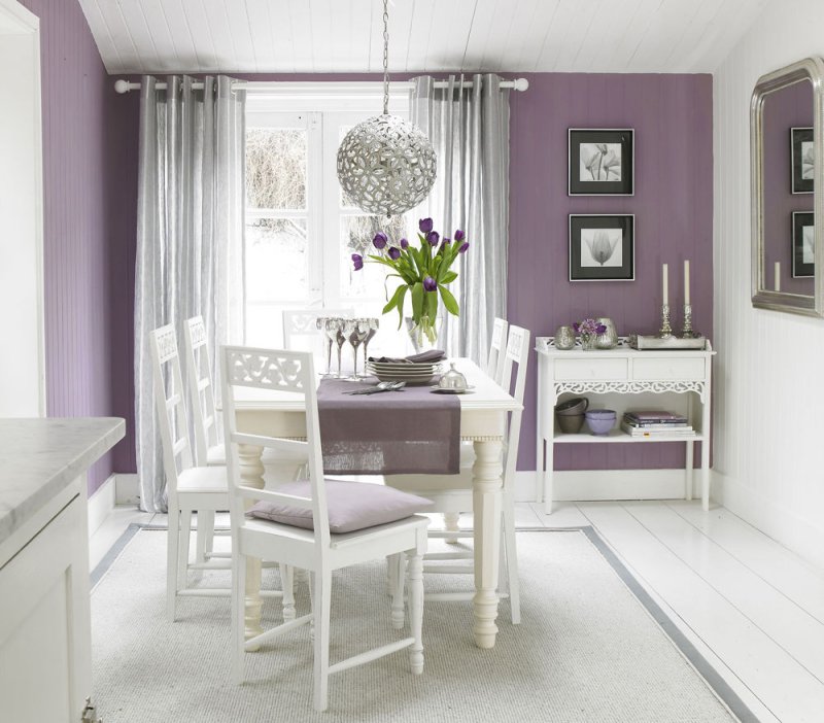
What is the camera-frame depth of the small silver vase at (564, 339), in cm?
482.8
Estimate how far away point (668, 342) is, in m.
4.793
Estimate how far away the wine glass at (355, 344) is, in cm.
357.2
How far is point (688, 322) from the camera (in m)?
4.873
